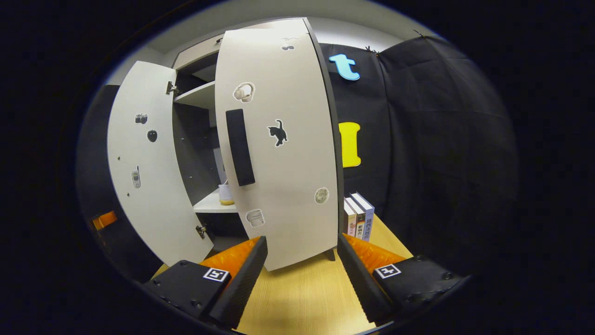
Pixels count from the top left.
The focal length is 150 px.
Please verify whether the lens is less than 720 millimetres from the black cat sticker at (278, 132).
yes
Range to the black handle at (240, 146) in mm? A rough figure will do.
260 millimetres
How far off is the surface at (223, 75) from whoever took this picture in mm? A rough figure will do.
221 millimetres
